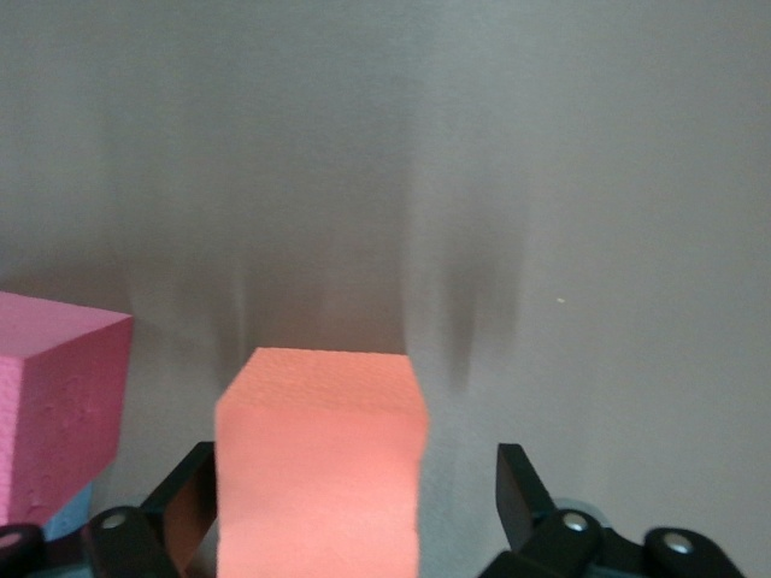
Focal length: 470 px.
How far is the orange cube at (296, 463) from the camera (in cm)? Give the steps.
Physical size ≈ 5.4 cm
Opposite edges: (216, 463), (419, 463)
Size in pixels = 419 − 216 = 203 px
Depth = focal length × physical size / size in pixels = 470 × 5.4 / 203 = 12.5 cm
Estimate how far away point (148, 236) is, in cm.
17.6
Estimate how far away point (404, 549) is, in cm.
12.7
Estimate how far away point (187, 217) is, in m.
0.176
